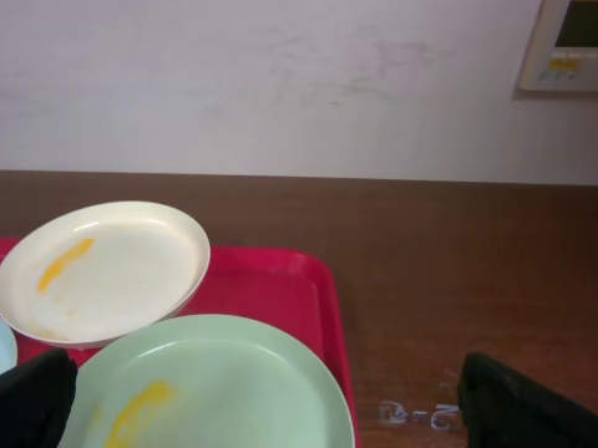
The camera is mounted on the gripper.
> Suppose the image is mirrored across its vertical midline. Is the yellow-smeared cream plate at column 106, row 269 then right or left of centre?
right
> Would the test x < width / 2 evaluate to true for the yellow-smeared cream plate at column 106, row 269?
yes
